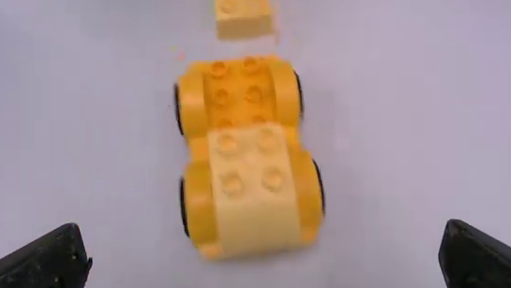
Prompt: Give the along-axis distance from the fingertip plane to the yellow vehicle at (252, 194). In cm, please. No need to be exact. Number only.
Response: 4

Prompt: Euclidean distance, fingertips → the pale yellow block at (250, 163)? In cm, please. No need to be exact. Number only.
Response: 6

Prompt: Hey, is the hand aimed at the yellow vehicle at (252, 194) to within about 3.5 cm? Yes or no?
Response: yes

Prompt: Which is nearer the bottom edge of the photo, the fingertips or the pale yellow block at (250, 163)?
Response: the fingertips

